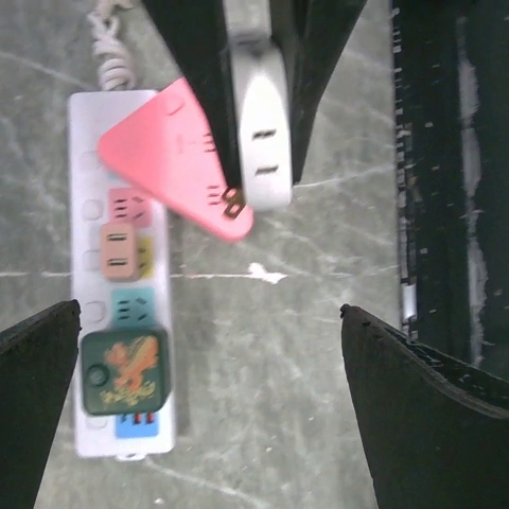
**If the photo were a map with north at the top, would the power strip at 124,437 be south of the brown USB adapter at 118,232? Answer in JSON.**
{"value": "yes"}

**With x growing to the right, is centre_x minus the brown USB adapter at 118,232's x greater than zero? Answer in JSON.**
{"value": "yes"}

**Where, left or right, would the power strip at 124,437 be in a left-right mirrored copy of the picture? Answer in JSON.**
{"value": "right"}

